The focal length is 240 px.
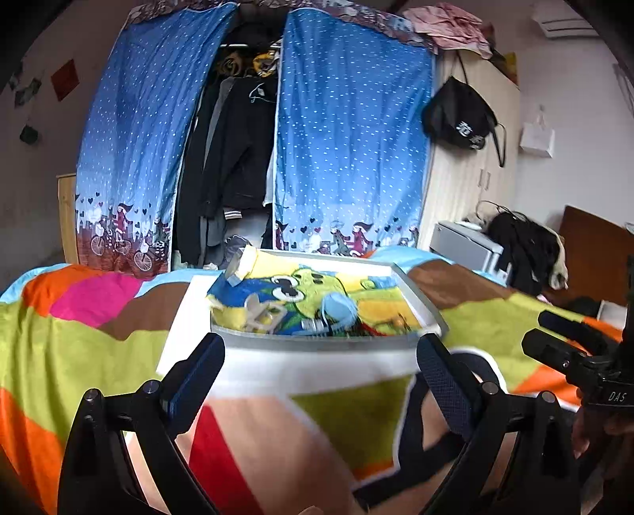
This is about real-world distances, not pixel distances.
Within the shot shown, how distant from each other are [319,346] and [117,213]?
41.41 inches

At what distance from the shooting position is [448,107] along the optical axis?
766 millimetres

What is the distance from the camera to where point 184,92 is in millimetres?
640

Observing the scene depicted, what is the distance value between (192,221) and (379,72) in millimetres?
1007

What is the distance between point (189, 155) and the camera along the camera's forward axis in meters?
0.772

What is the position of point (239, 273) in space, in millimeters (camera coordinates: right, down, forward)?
(-147, 13, 435)

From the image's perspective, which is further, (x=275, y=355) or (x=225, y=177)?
(x=225, y=177)

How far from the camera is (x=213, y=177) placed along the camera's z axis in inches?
32.74

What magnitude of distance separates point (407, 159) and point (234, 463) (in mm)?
1061

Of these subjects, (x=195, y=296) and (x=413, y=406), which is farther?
(x=195, y=296)

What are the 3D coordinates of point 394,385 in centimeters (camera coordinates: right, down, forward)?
(10.0, 15.6, 28.1)

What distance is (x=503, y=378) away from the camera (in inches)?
12.07

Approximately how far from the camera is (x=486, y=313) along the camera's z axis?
42.6 cm

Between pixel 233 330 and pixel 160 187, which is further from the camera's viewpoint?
pixel 160 187

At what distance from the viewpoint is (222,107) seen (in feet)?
2.424

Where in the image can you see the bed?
(79, 336)

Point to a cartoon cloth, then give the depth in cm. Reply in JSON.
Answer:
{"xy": [356, 288], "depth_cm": 47.5}

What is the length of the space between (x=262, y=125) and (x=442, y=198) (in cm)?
89.7
